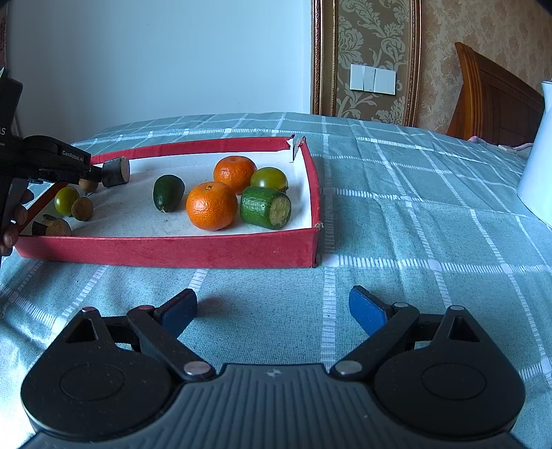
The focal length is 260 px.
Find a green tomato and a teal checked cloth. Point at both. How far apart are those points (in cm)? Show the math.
Green tomato: pixel (269, 179), depth ~ 22.6 cm
Teal checked cloth: pixel (397, 213), depth ~ 22.8 cm
Difference across the image ~ 12.6 cm
Depth difference = 22.8 - 22.6 = 0.2 cm
Distance = sqrt(difference across the image**2 + depth difference**2) = sqrt(12.6**2 + 0.2**2) = 12.6 cm
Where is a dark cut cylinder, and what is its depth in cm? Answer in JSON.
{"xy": [115, 171], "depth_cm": 25.3}
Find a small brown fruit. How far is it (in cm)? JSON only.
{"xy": [82, 209], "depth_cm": 21.3}
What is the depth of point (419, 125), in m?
0.841
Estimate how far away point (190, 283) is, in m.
0.166
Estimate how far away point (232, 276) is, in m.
0.172
